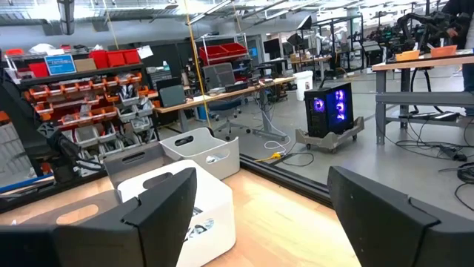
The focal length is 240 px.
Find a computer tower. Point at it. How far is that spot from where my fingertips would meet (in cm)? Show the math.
Where the fingertips would meet: at (261, 174), depth: about 10.9 cm
Computer tower: at (329, 112), depth: about 249.3 cm
Ahead = object depth - fingertip depth = 249.3 - 10.9 = 238.4 cm
Right of the fingertips: about 94.6 cm
Down from the fingertips: about -24.6 cm
Total distance = sqrt(ahead^2 + right^2 + down^2) = sqrt(238.4^2 + 94.6^2 + (-24.6)^2) = 257.7 cm
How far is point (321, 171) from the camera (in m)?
2.099
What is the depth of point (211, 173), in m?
0.531
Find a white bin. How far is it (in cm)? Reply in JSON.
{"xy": [215, 153], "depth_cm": 52.2}
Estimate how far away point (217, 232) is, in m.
0.321
